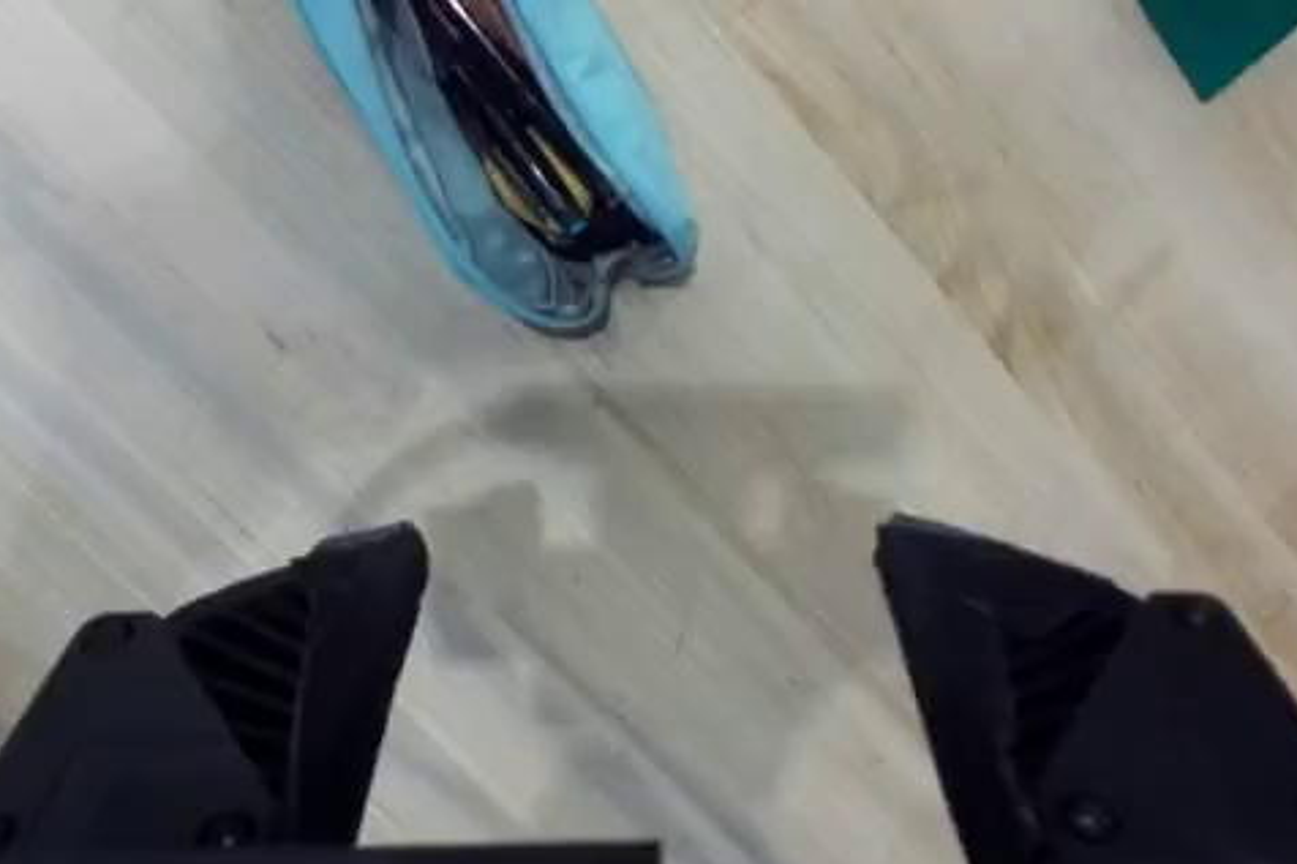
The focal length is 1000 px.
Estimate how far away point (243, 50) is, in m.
0.373
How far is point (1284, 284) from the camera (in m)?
0.432
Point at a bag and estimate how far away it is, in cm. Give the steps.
Position in the image: (497, 91)
Edges: (406, 189), (624, 61)
Apparent size = √((624 − 406)² + (189 − 61)²) = 253 px
Physical size ≈ 8.0 cm
Distance = focal length × physical size ÷ apparent size = 1000 × 8.0 ÷ 253 = 31.6 cm
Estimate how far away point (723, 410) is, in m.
0.411
